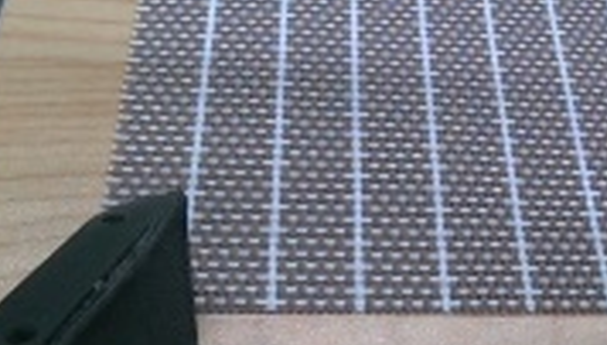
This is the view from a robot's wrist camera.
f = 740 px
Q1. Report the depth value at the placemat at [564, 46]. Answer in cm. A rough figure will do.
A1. About 13 centimeters from the camera.

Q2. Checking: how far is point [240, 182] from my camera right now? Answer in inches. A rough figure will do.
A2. Roughly 5 inches from the viewpoint.

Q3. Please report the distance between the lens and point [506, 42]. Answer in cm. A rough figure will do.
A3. Depth: 13 centimeters.

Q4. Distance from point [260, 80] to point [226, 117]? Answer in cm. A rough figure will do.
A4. That's roughly 1 centimeter.

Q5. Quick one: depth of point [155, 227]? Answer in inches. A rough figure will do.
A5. Roughly 3 inches from the viewpoint.

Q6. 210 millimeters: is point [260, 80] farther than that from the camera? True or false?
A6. False

